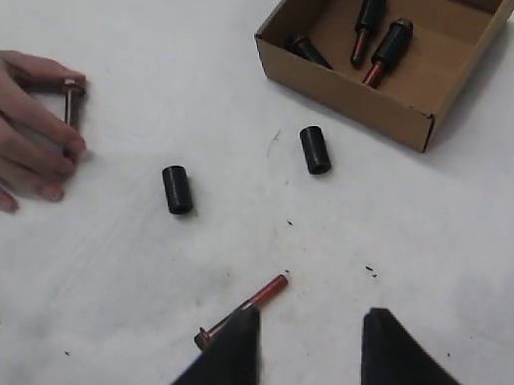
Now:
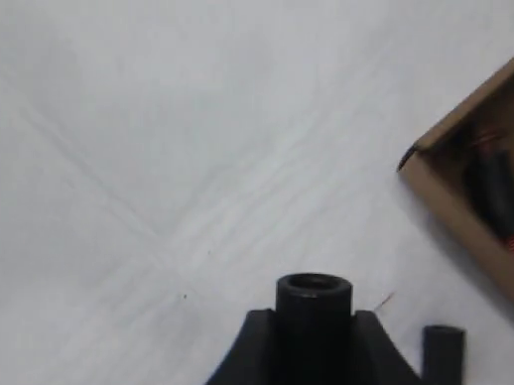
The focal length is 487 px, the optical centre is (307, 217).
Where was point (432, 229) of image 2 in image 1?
[291, 93]
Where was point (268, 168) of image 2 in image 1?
[195, 88]
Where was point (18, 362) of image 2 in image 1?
[73, 227]
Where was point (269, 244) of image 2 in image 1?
[205, 125]
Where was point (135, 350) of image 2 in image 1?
[142, 200]
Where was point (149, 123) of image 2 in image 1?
[124, 84]
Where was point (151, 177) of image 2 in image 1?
[131, 110]
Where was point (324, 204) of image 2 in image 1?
[230, 97]
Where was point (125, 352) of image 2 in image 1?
[137, 203]
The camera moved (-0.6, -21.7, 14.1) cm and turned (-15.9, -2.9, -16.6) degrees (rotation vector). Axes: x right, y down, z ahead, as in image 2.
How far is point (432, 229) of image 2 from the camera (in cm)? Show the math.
In image 1: (291, 93)
Lens distortion: small
Without the rotation = (291, 93) rotated by (15.9, 2.9, 16.6) degrees = (377, -60)
Shift in y = -60 - 229 = -289 px
Pixels from centre = -60 - 217 = -277 px
Depth = (focal length · move down - pixels from centre · move ahead) / shift = (487 · (-21.7) - (-277) · 14.1) / (-289) = (-10567.9 - (-3905.7)) / (-289) = -6662.2 / (-289) = 23.1 cm
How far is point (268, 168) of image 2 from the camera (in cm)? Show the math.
In image 1: (195, 88)
Lens distortion: small
Without the rotation = (195, 88) rotated by (15.9, 2.9, 16.6) degrees = (275, -97)
Shift in y = -97 - 168 = -265 px
Pixels from centre = -97 - 217 = -314 px
Depth = (focal length · move down - pixels from centre · move ahead) / shift = (487 · (-21.7) - (-314) · 14.1) / (-265) = (-10567.9 - (-4427.4)) / (-265) = -6140.5 / (-265) = 23.2 cm
